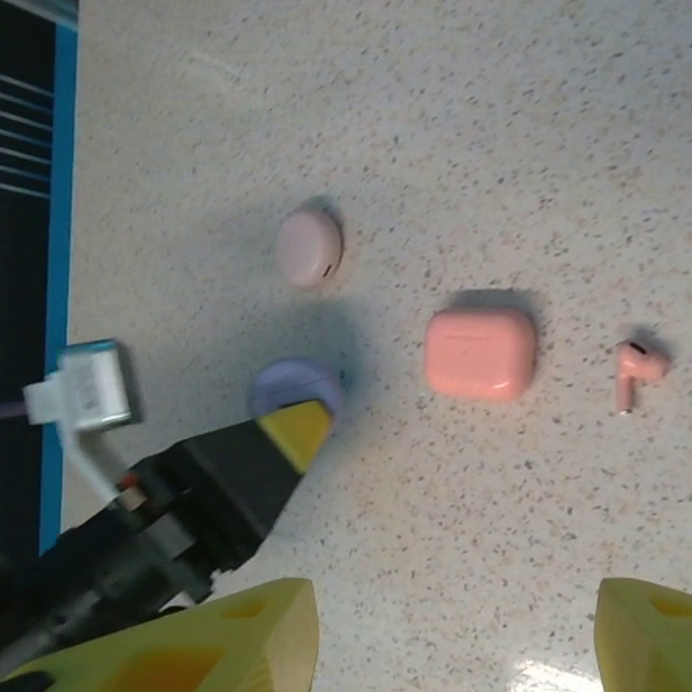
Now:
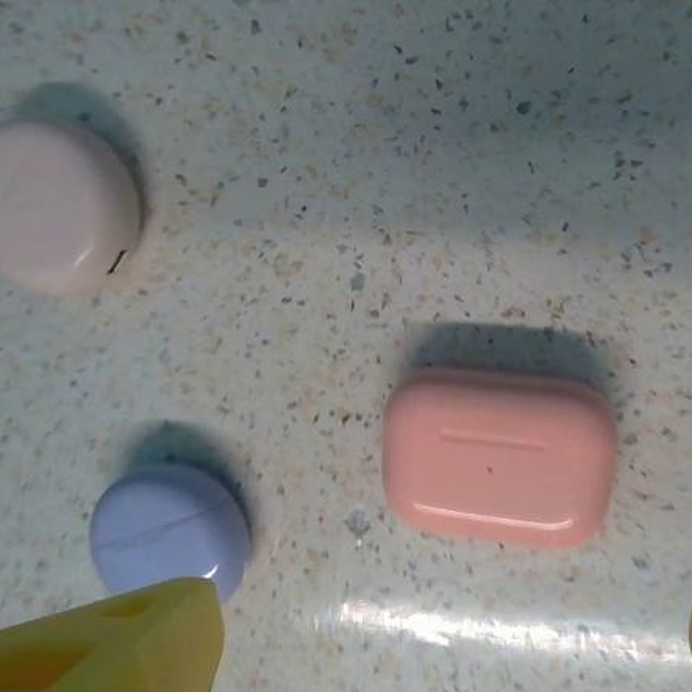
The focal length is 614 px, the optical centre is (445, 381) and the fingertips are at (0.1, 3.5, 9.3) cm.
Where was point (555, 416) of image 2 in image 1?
[494, 323]
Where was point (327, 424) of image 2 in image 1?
[410, 348]
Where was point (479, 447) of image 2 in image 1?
[459, 340]
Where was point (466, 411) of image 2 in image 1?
[455, 323]
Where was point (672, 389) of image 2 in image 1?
[569, 316]
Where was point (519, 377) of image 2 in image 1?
[489, 308]
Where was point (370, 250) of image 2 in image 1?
[434, 257]
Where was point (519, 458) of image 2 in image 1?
[478, 346]
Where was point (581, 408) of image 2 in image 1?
[511, 319]
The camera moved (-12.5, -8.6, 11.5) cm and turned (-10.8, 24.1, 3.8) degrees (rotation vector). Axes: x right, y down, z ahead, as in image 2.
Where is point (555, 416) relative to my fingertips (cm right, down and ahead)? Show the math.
Same point in image 1: (494, 323)
Lens distortion: small
With the camera's turn undone = (494, 323) rotated by (10.8, -24.1, -3.8) degrees = (214, 199)
Disparity in x = 214 - 555 = -341 px
Pixels from centre = 214 - 445 = -231 px
Depth = (focal length * move right - pixels from centre * move ahead) / disparity = (614 * (-12.5) - (-231) * 11.5) / (-341) = (-7675 - (-2656.5)) / (-341) = -5018.5 / (-341) = 14.7 cm
Right of the camera = (x - centre x) * depth / focal length = (555 - 445) * 14.7 / 614 = 2.6 cm
Down from the camera = (y - centre y) * depth / focal length = (416 - 381) * 14.7 / 614 = 0.8 cm
Offset = (right, down, depth) - fingertips = (2.6, 0.8, 14.7) - (0.1, 3.5, 9.3) = (2.5, -2.7, 5.4) cm
Would closing now pinch that exact spot? no
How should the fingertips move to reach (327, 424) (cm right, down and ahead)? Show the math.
Same point in image 1: (410, 348)
Lens distortion: small
With the camera's turn undone = (410, 348) rotated by (10.8, -24.1, -3.8) degrees = (114, 228)
Disparity in x = 114 - 327 = -213 px
Pixels from centre = 114 - 445 = -331 px
Depth = (focal length * move right - pixels from centre * move ahead) / disparity = (614 * (-12.5) - (-331) * 11.5) / (-213) = (-7675 - (-3806.5)) / (-213) = -3868.5 / (-213) = 18.2 cm
Right of the camera = (x - centre x) * depth / focal length = (327 - 445) * 18.2 / 614 = -3.5 cm
Down from the camera = (y - centre y) * depth / focal length = (424 - 381) * 18.2 / 614 = 1.3 cm
Offset = (right, down, depth) - fingertips = (-3.5, 1.3, 18.2) - (0.1, 3.5, 9.3) = (-3.6, -2.2, 8.9) cm
Would closing now pinch that exact spot? no
